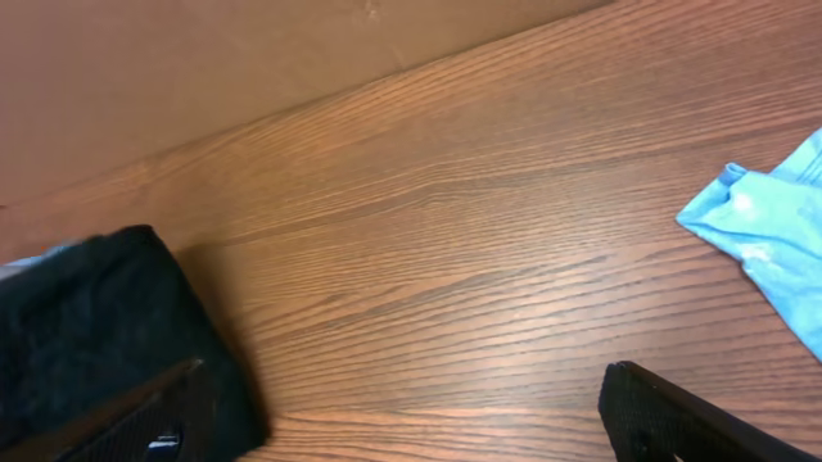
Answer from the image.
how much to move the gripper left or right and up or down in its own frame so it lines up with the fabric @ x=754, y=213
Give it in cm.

26.4 to the right / 4.9 down

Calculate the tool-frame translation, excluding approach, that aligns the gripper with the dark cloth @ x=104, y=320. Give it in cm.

28.7 to the left / 16.8 down

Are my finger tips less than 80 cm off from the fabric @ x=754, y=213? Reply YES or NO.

YES

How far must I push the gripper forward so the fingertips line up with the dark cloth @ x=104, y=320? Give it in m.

0.244

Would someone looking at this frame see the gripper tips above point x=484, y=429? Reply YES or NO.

YES

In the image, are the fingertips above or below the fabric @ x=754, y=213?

below

